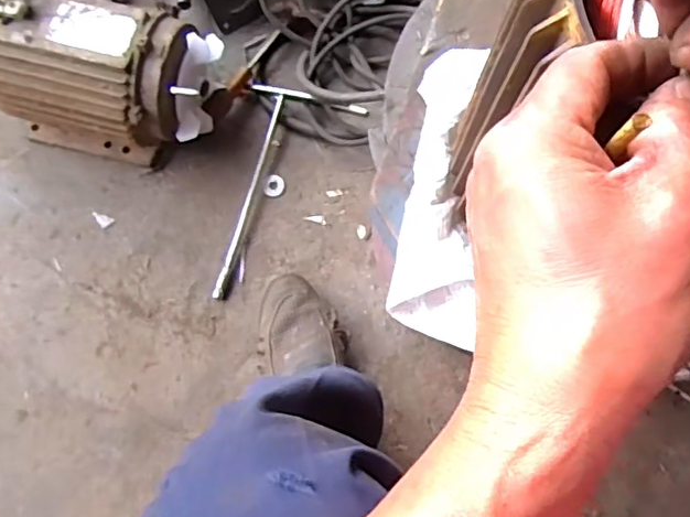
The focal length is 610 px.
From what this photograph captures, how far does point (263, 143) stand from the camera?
80.3 centimetres

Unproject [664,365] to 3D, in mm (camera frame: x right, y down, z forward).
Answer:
(83, 28, 158)

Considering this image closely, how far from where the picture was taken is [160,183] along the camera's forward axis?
0.786 m

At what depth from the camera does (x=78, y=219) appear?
0.771 metres

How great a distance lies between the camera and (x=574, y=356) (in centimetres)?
15.8

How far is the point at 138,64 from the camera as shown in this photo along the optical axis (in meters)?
0.657

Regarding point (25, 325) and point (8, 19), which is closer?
point (8, 19)

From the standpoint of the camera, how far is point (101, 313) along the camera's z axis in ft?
2.445

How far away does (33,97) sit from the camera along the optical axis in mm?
670

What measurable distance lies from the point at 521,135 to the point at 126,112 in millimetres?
586

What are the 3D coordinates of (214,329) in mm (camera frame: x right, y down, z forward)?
(-158, 85, 751)

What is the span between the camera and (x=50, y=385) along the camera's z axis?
0.723 m

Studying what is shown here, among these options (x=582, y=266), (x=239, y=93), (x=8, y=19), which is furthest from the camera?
(x=239, y=93)

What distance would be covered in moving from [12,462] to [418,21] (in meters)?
0.646

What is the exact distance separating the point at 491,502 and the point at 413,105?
0.328 meters

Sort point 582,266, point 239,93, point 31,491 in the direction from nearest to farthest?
point 582,266 < point 31,491 < point 239,93

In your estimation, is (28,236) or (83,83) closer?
(83,83)

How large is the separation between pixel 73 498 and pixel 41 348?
6.89 inches

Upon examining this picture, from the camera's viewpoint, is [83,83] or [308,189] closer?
[83,83]

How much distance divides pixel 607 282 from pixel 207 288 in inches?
25.50

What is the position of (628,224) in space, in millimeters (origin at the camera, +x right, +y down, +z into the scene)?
(73, -9, 156)

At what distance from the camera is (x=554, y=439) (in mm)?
160

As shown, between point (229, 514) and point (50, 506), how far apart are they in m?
0.564
